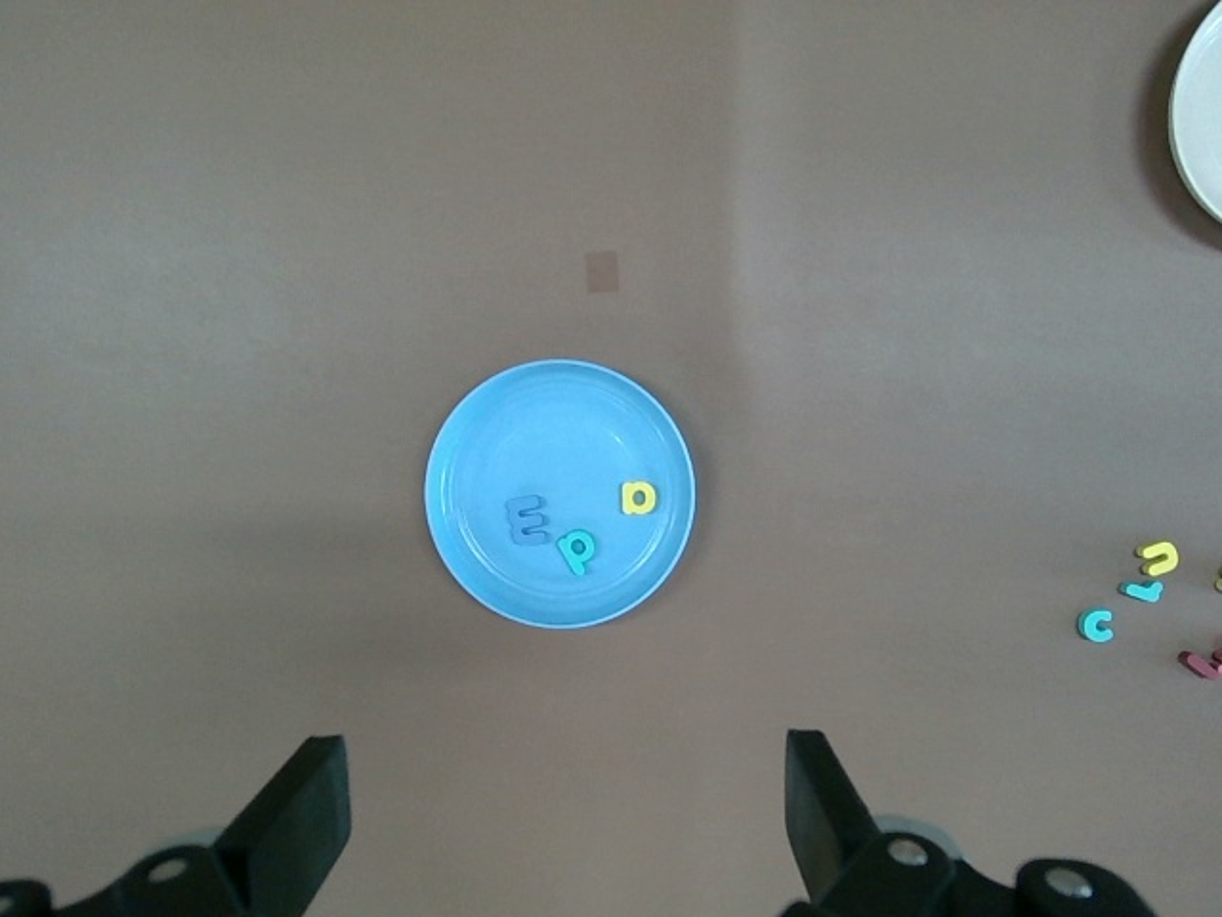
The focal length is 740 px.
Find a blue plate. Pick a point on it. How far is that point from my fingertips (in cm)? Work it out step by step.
Where the fingertips would meet: pixel (570, 746), depth ≈ 16.4 cm
Blue plate: pixel (558, 478), depth ≈ 55.7 cm
Forward = object depth - fingertip depth = 55.7 - 16.4 = 39.3 cm
Right of the fingertips ≈ -3.3 cm
Down from the fingertips ≈ -5.3 cm
Distance = sqrt(forward^2 + right^2 + down^2) = sqrt(39.3^2 + (-3.3)^2 + (-5.3)^2) = 39.8 cm
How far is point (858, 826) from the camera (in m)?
0.114
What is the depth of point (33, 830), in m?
0.594
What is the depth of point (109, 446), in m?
0.567
